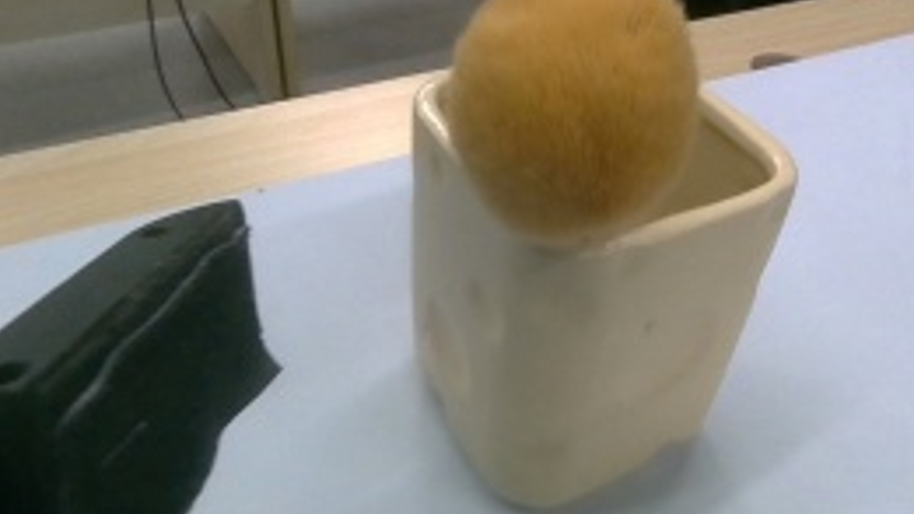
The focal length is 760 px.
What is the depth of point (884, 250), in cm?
34.2
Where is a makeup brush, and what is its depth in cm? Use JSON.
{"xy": [576, 89], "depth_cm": 10.5}
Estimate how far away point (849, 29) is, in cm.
57.6
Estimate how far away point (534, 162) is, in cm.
10.7
